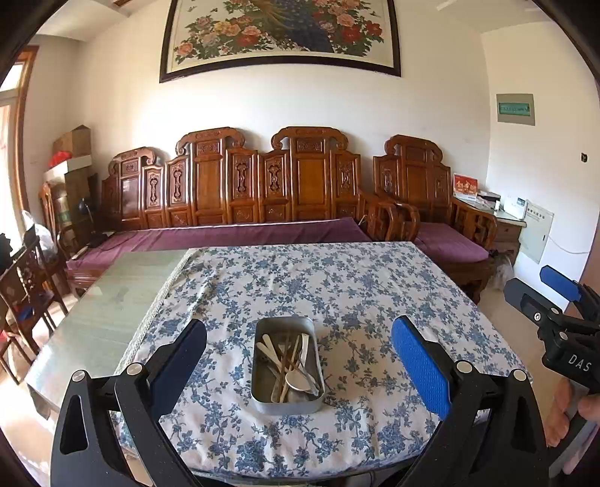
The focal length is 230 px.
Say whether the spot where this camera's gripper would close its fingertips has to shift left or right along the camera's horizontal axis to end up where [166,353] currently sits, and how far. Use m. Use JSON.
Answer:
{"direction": "left", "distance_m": 0.055}

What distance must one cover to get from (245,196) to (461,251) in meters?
1.424

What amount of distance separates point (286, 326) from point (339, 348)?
0.130 m

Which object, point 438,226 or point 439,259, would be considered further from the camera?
point 438,226

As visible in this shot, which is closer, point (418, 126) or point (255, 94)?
point (255, 94)

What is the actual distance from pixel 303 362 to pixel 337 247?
58.4cm

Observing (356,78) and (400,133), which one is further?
(400,133)

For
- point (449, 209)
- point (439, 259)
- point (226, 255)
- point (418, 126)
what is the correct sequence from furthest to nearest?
point (449, 209), point (418, 126), point (439, 259), point (226, 255)

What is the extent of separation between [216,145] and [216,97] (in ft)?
1.237

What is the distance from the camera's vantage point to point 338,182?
1.529 metres

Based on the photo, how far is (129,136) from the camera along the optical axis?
131.1 cm

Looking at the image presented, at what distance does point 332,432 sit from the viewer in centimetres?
30.1

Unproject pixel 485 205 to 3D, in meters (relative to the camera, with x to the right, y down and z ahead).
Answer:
(1.560, -0.419, 1.440)

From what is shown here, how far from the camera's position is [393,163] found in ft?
4.943

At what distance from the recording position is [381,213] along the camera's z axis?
118.3 centimetres

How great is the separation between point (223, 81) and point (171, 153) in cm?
66.5

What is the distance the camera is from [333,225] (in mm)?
1469

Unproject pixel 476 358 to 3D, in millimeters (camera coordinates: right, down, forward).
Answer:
(430, 252, 396)

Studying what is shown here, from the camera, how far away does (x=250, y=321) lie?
554 millimetres

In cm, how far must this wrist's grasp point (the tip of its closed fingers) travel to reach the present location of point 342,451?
32.2

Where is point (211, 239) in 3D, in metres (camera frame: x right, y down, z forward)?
(-0.524, -0.089, 1.299)

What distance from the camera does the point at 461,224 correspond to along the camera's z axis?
143.5cm

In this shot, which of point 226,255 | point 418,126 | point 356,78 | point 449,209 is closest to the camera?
point 226,255

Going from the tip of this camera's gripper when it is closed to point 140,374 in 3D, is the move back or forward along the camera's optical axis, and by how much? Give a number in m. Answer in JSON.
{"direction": "back", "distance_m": 0.069}

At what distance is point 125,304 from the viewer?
57.0 cm

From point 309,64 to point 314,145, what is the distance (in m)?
0.641

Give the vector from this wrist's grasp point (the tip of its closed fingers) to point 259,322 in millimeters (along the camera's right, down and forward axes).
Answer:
(-87, 113, 351)
